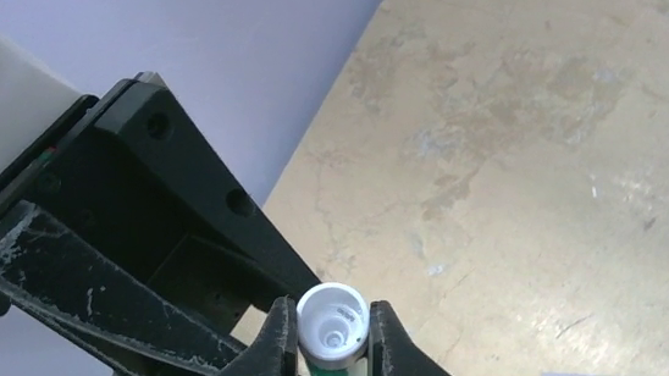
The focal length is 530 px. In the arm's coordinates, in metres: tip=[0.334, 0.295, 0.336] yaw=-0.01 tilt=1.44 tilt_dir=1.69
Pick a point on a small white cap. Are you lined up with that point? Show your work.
Small white cap: at (333, 314)
Where the gripper would land if it went straight down: (352, 355)
Gap right in the picture ≈ 0.003 m
Gap up in the picture ≈ 0.008 m
Picture right, in the arm's axes = (cos(yaw), sin(yaw)) = (cos(-0.01), sin(-0.01)) = (1.000, -0.010)
Picture up, in the arm's axes = (-sin(yaw), cos(yaw)) = (0.010, 1.000)
Move = gap right × picture right + gap up × picture up = 0.003 × (1.000, -0.010) + 0.008 × (0.010, 1.000) = (0.003, 0.008) m
New position = tip + move = (0.334, 0.295) + (0.003, 0.008) = (0.337, 0.303) m
Distance to move = √(0.003² + 0.008²) = 0.009 m
Lined up (within 0.02 m)? 0.009 < 0.02, so yes
